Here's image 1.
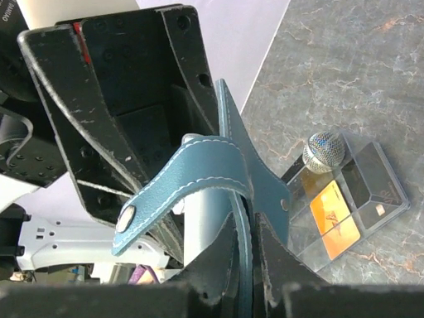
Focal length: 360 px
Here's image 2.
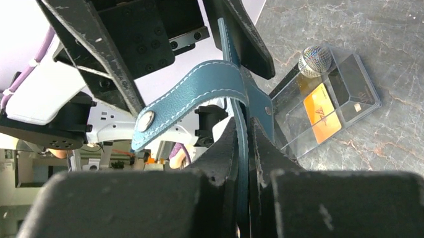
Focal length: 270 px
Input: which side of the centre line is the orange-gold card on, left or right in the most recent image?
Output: right
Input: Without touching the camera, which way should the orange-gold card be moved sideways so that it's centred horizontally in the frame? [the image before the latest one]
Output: left
